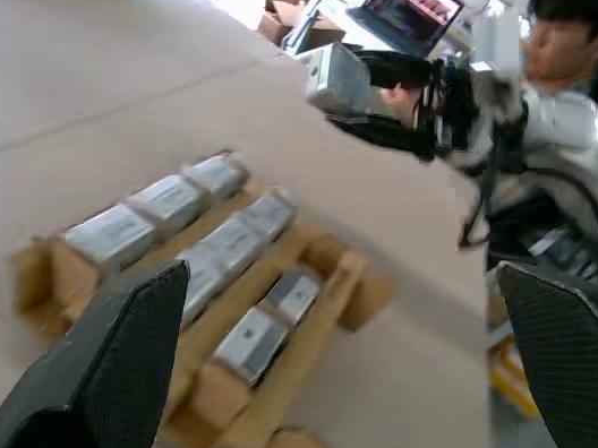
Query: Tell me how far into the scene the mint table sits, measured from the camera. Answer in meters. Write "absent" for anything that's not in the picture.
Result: absent
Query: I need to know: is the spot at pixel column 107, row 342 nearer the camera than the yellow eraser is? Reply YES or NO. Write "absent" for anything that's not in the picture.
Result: absent
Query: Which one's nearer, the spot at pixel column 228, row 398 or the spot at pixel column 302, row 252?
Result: spot at pixel column 228, row 398
